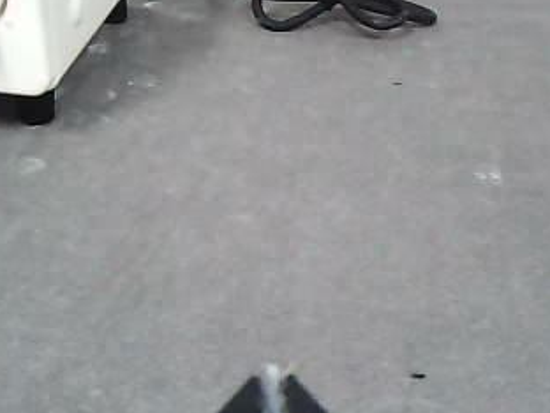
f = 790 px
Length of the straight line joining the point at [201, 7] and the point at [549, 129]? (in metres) 0.255
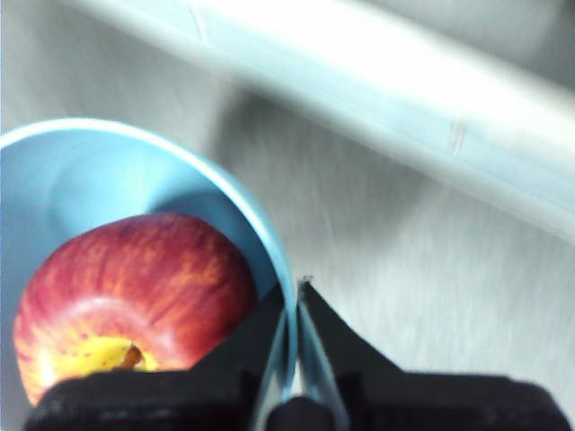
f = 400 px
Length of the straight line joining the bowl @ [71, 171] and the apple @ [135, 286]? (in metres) 0.059
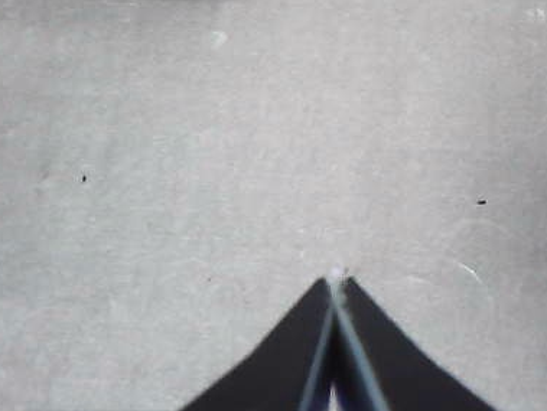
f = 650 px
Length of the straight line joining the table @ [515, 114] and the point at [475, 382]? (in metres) 0.172
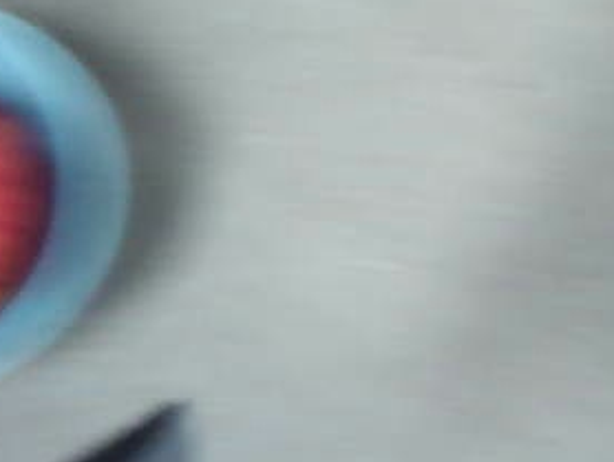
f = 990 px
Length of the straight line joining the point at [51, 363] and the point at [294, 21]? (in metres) 0.146
